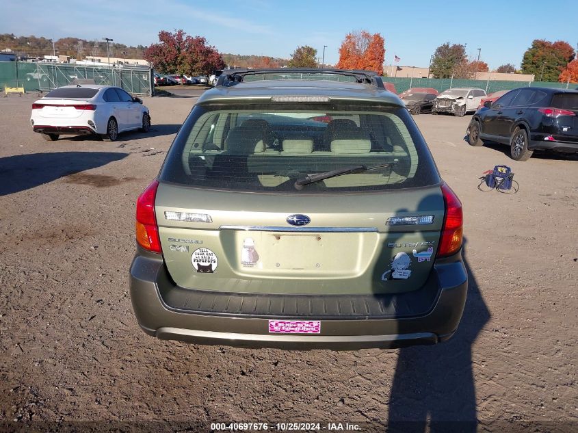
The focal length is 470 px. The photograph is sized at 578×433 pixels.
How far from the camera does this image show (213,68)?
211 feet

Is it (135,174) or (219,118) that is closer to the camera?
(219,118)

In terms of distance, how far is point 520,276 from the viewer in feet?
15.9

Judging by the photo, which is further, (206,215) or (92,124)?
(92,124)

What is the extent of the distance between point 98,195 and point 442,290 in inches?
250

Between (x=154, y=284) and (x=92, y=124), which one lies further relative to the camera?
(x=92, y=124)

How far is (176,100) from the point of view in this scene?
35656 mm

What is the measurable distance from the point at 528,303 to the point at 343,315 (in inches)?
99.4

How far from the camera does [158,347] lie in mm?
3445

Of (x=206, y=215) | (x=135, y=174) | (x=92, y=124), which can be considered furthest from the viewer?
(x=92, y=124)

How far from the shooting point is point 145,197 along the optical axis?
275cm

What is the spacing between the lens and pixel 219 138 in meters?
3.41

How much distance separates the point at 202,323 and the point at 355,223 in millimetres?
1011

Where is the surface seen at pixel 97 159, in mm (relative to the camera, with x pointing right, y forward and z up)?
(-4384, 10688, 1300)

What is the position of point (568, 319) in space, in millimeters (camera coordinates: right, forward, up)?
(2370, 3955, -875)

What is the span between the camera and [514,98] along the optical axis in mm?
12828

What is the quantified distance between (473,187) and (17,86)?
3927 cm

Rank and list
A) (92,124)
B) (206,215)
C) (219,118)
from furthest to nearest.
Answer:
(92,124)
(219,118)
(206,215)

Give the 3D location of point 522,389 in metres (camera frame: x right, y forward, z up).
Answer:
(1.52, 3.04, -1.12)

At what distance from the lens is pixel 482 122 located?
14.1 m

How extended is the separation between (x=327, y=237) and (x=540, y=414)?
1693 mm

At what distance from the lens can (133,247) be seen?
5.34m

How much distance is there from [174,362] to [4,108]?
23978 mm
